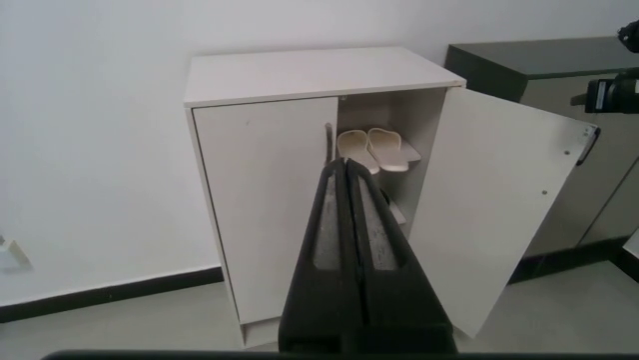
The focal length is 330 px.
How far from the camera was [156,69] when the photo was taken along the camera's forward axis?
669 mm

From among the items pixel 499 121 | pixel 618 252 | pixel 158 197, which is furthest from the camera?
pixel 618 252

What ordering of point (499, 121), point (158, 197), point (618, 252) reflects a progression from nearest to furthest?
point (499, 121), point (158, 197), point (618, 252)

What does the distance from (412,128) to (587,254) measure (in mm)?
923

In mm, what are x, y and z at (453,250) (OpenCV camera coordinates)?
(308, 150, 737)

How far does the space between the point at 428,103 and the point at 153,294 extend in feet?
3.176

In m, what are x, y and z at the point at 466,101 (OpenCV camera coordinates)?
(0.267, -0.148, 0.583)

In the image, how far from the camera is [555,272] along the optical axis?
1143 millimetres

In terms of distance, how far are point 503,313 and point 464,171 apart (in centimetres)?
65.9

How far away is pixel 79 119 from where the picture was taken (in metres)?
0.683

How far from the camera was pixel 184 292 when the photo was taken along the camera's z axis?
3.373 ft

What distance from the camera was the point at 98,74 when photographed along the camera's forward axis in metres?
0.647

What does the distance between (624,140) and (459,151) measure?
553mm

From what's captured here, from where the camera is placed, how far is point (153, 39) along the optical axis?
0.637 meters

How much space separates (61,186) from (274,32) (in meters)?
0.604

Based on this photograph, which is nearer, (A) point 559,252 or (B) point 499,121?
(B) point 499,121

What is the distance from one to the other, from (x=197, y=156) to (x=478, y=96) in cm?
48.2

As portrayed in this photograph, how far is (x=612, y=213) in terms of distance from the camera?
1.056 metres

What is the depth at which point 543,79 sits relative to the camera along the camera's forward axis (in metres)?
0.622

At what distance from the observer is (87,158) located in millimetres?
733

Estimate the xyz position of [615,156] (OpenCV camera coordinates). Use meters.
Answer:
(0.796, -0.074, 0.863)

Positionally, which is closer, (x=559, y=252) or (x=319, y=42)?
(x=319, y=42)

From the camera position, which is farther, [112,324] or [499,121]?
[112,324]
